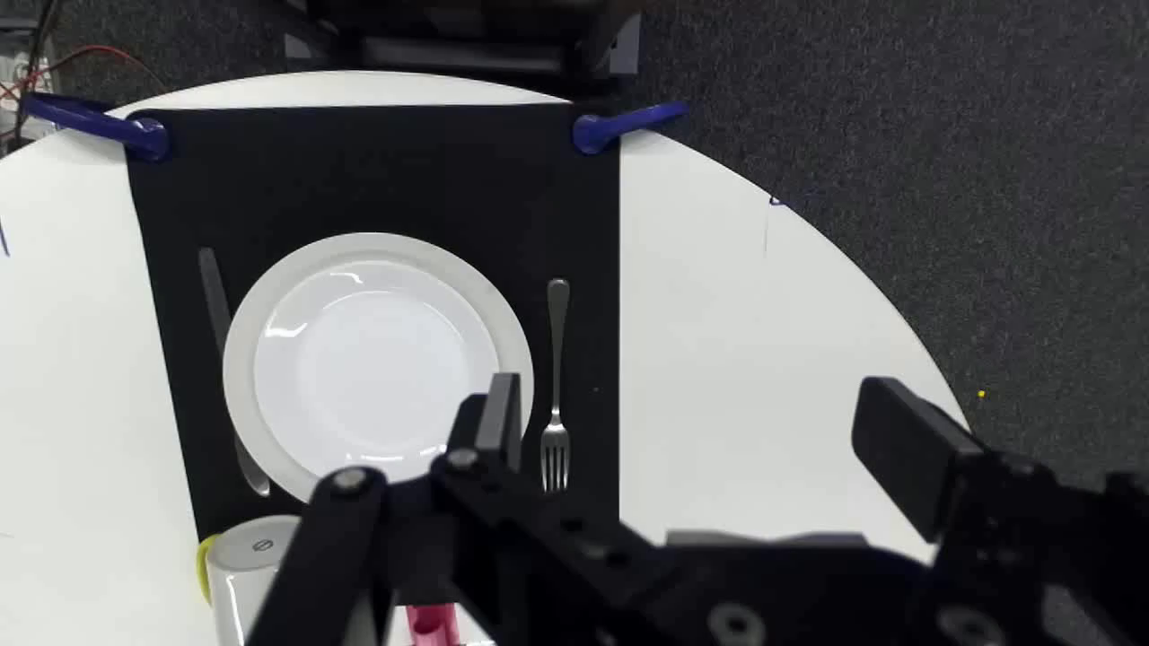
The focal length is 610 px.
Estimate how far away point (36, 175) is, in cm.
46.4
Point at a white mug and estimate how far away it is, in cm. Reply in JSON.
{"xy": [243, 560], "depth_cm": 47.5}
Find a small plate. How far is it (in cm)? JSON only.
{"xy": [377, 359], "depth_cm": 50.1}
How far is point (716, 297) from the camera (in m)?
0.523
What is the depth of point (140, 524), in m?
0.537
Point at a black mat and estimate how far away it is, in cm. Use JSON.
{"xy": [377, 171], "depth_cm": 47.8}
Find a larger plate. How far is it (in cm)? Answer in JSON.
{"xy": [241, 378], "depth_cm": 48.5}
